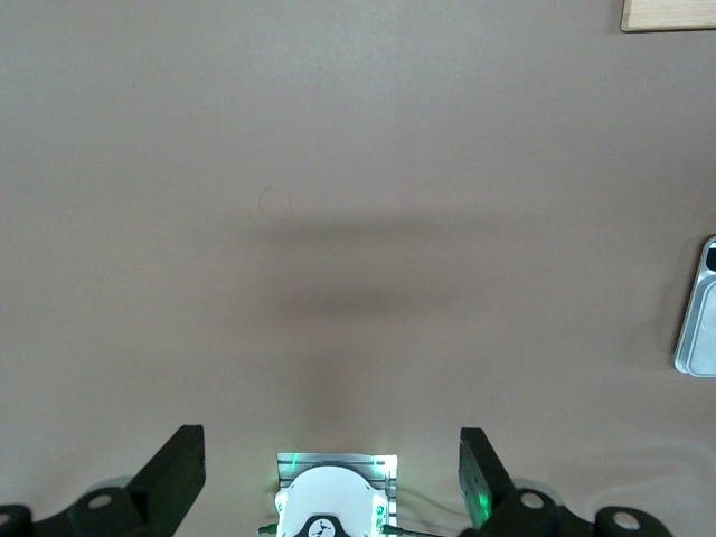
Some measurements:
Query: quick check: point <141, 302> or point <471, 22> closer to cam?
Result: Point <471, 22>.
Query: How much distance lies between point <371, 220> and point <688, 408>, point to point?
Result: ~56.2 centimetres.
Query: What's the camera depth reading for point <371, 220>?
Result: ~56.8 centimetres.
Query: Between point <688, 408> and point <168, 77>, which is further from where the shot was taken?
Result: Point <688, 408>.
